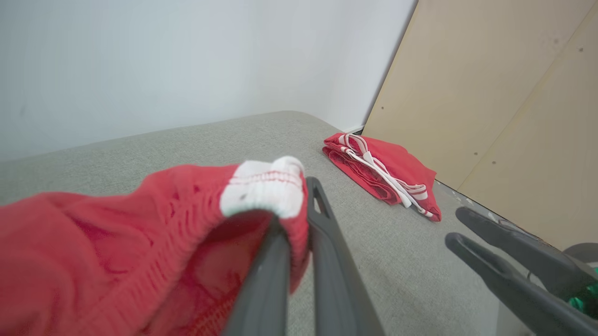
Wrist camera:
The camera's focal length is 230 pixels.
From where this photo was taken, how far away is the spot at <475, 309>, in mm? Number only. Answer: 250
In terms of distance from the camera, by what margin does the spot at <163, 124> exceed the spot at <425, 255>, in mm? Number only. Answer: 166
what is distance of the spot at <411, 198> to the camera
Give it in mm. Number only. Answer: 366
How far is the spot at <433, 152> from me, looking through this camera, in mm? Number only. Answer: 959
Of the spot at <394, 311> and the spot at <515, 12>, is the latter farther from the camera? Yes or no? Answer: Yes
